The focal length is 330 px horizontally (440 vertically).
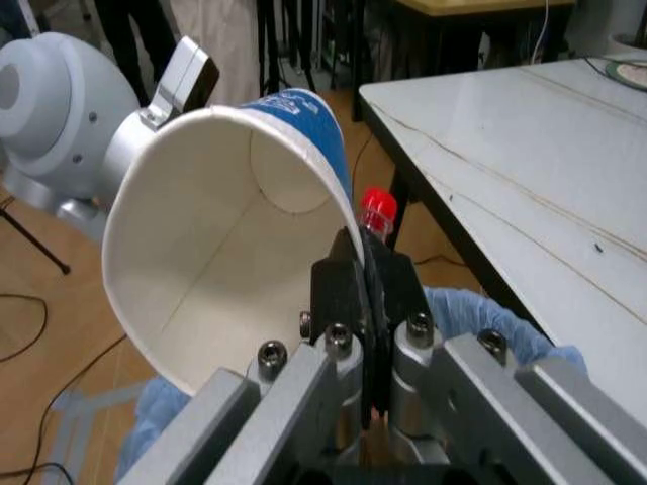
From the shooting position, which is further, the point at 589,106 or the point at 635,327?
the point at 589,106

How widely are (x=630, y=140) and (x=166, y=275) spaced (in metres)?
0.695

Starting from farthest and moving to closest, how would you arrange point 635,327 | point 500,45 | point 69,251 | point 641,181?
point 500,45
point 69,251
point 641,181
point 635,327

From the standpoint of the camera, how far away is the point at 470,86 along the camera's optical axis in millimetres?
701

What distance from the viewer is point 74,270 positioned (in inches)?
59.21

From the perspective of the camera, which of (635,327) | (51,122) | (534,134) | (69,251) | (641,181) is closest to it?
(51,122)

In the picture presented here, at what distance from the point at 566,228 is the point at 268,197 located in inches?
14.75

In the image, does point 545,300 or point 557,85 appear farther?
point 557,85

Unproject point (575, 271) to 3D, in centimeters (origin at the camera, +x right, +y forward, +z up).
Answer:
(26.7, 33.9, -2.2)

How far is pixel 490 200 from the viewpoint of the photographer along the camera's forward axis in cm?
42.4

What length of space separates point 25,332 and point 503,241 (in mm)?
1670

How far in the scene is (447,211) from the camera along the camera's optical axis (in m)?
0.425

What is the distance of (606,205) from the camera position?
411 millimetres

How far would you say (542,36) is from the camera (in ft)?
5.437

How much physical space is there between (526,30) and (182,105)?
2.467m

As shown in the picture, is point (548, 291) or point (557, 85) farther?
point (557, 85)

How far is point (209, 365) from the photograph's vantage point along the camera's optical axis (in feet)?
0.501

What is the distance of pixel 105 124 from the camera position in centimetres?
25.3

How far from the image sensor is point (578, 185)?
44.2cm

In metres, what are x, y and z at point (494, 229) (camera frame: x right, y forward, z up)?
(0.205, 0.385, 0.012)

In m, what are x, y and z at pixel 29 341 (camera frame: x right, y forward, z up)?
(-1.130, 1.256, -0.284)

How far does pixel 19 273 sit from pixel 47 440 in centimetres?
79.1

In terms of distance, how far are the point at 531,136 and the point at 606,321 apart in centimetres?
31.8
